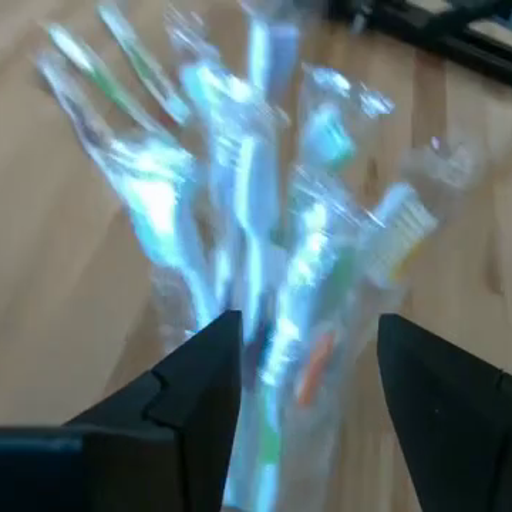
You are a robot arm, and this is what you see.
how far should the hand go to the side and up or down to be in front of the toothbrush located at (73, 47)
19.0 centimetres to the left and 9.6 centimetres up

Estimate the camera's range to the toothbrush located at (73, 47).
about 41.9 centimetres

